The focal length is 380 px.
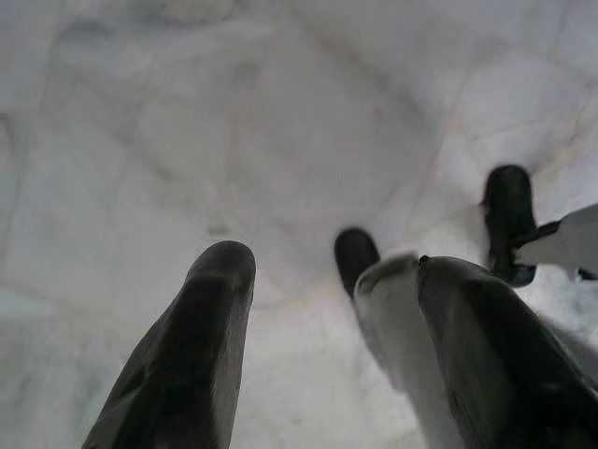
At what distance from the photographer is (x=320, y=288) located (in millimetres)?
628

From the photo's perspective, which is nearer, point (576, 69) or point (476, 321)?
point (476, 321)

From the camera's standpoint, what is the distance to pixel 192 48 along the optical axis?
0.599 metres

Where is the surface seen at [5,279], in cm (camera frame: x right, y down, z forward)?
(-49.9, 9.4, 63.0)

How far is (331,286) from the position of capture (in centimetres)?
62.7

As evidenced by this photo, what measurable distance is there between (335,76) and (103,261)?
488mm

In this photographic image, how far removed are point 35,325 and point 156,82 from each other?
1.498 feet

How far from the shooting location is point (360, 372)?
64.1 cm

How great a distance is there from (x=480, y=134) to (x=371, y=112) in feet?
0.587

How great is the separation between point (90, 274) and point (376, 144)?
52.0 centimetres

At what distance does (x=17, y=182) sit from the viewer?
24.45 inches

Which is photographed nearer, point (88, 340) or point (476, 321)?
point (476, 321)

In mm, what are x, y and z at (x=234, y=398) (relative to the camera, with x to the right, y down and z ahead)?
(-14, 37, 80)

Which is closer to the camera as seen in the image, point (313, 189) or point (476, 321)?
point (476, 321)

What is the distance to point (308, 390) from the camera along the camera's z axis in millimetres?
644

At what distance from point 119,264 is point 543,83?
749 mm

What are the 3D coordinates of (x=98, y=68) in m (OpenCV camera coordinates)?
(-0.329, -0.249, 0.606)

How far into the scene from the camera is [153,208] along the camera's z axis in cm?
62.2

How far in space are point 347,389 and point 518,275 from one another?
1.084 ft

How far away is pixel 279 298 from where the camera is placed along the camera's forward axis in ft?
2.066

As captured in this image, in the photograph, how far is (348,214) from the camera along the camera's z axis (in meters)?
0.616
